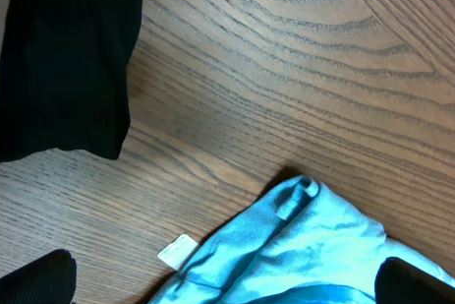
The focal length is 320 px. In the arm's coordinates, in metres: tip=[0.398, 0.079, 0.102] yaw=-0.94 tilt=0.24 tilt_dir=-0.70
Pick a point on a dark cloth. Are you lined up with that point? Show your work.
Dark cloth: at (73, 16)
Spot straight below the gripper: (184, 141)
Error right in the image: about -0.040 m
Error up in the image: about 0.069 m
Image right, in the arm's axes = (cos(yaw), sin(yaw)) = (cos(-0.94), sin(-0.94)) = (0.590, -0.808)
Image up, in the arm's axes = (-sin(yaw), cos(yaw)) = (0.808, 0.590)
Move = error right * image right + error up * image up = -0.040 * (0.590, -0.808) + 0.069 * (0.808, 0.590) = (0.032, 0.073) m
New position = tip + move = (0.398, 0.079) + (0.032, 0.073) = (0.430, 0.152) m
Distance to move = sqrt(0.032^2 + 0.073^2) = 0.080 m
Lined up (within 0.02 m)? 0.080 >= 0.02, so no
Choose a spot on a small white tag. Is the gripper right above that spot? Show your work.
Small white tag: at (180, 249)
Spot straight below the gripper: (184, 141)
Error right in the image: about -0.007 m
Error up in the image: about -0.080 m
Image right, in the arm's axes = (cos(yaw), sin(yaw)) = (cos(-0.94), sin(-0.94)) = (0.590, -0.808)
Image up, in the arm's axes = (-sin(yaw), cos(yaw)) = (0.808, 0.590)
Move = error right * image right + error up * image up = -0.007 * (0.590, -0.808) + (-0.080) * (0.808, 0.590) = (-0.069, -0.042) m
New position = tip + move = (0.398, 0.079) + (-0.069, -0.042) = (0.329, 0.037) m
Distance to move = sqrt((-0.069)^2 + (-0.042)^2) = 0.081 m
Lined up (within 0.02 m)? 0.081 >= 0.02, so no
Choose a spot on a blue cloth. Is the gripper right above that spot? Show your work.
Blue cloth: at (278, 275)
Spot straight below the gripper: (184, 141)
Error right in the image: about 0.056 m
Error up in the image: about -0.090 m
Image right, in the arm's axes = (cos(yaw), sin(yaw)) = (cos(-0.94), sin(-0.94)) = (0.590, -0.808)
Image up, in the arm's axes = (-sin(yaw), cos(yaw)) = (0.808, 0.590)
Move = error right * image right + error up * image up = 0.056 * (0.590, -0.808) + (-0.090) * (0.808, 0.590) = (-0.040, -0.098) m
New position = tip + move = (0.398, 0.079) + (-0.040, -0.098) = (0.358, -0.019) m
Distance to move = sqrt((-0.040)^2 + (-0.098)^2) = 0.106 m
Lined up (within 0.02 m)? 0.106 >= 0.02, so no
